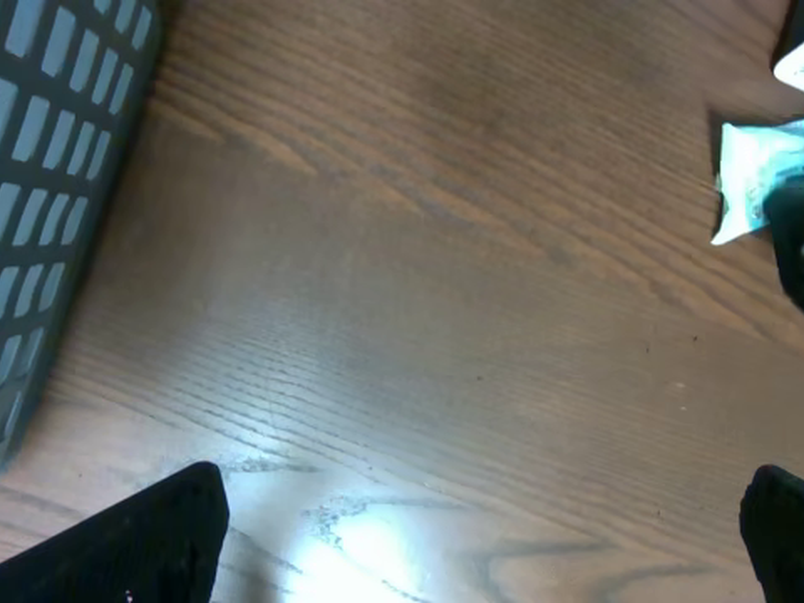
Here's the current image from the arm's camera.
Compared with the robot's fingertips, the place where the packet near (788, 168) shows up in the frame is higher.
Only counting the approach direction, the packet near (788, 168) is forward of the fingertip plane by 12.6 inches.
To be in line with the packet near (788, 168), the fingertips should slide 8.7 inches right.
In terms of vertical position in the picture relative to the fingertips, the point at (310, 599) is further down.
